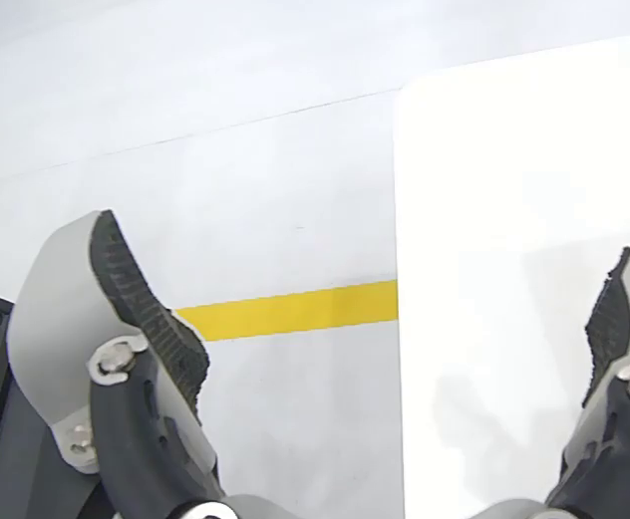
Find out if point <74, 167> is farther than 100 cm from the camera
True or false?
True
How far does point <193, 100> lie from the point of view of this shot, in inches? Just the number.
63
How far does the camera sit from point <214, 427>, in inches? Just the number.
44
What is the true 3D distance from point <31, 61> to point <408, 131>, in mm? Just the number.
2161
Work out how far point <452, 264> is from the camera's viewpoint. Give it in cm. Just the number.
39
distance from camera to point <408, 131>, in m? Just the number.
0.46
